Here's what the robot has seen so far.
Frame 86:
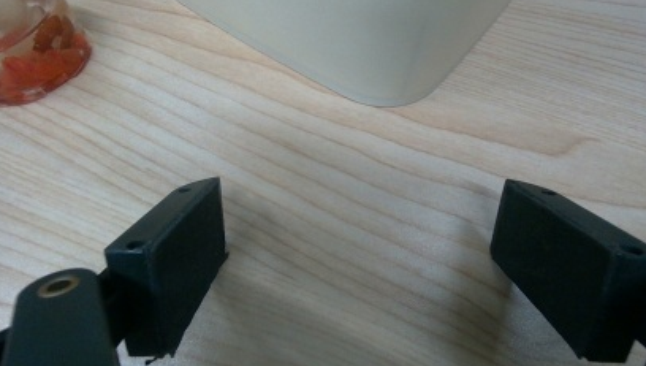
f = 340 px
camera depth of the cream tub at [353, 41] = 106 mm
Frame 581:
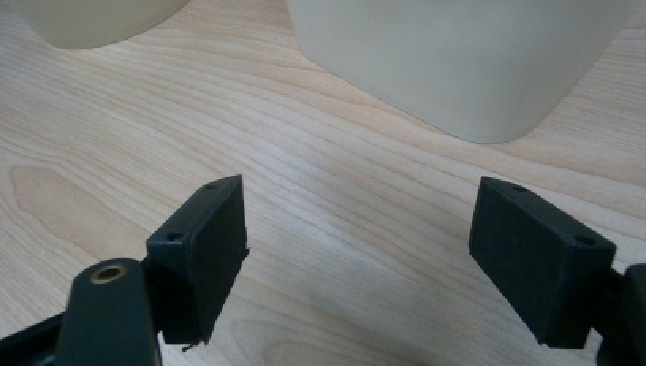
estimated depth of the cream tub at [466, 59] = 120 mm
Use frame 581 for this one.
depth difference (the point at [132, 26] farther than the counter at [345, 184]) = 89 mm
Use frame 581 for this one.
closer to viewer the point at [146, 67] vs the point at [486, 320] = the point at [486, 320]
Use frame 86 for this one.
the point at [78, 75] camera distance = 137 mm
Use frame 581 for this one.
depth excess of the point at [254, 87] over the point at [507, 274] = 110 mm
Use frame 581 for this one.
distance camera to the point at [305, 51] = 196 mm
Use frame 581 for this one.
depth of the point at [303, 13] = 171 mm
